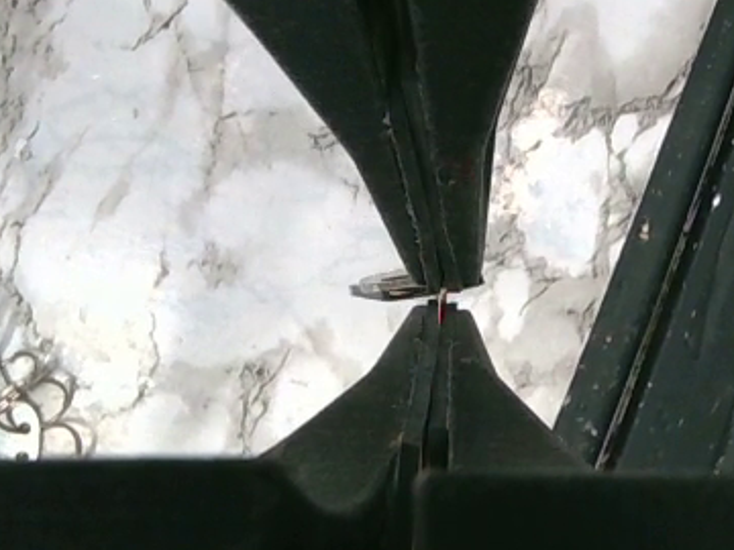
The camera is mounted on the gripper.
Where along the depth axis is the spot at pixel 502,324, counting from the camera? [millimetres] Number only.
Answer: 305
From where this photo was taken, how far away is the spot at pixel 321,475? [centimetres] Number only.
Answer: 7.7
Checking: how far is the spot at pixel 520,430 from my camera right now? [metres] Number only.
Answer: 0.089
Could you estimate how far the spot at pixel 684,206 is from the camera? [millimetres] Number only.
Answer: 314
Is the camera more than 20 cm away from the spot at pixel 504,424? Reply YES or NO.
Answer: NO
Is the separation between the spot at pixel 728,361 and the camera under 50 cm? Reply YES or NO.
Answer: YES
